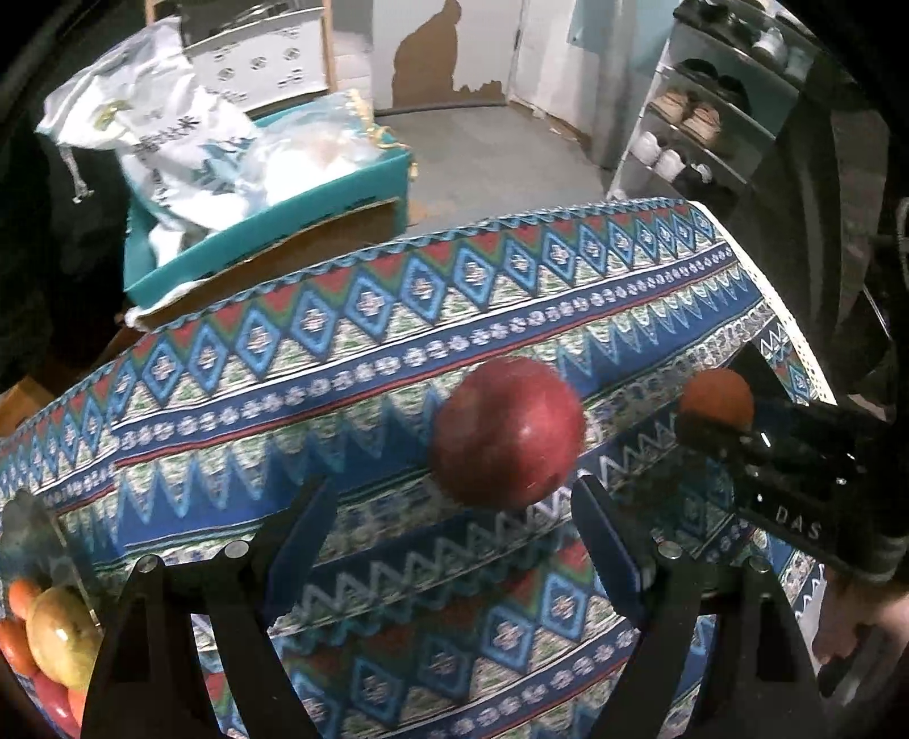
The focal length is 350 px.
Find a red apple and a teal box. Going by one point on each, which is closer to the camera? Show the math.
Red apple: pixel (509, 430), depth ≈ 12.9 cm
Teal box: pixel (386, 178), depth ≈ 33.4 cm
Depths: 12.9 < 33.4
Closer: red apple
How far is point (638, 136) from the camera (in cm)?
70.7
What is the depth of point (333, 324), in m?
0.20
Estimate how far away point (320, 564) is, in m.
0.15
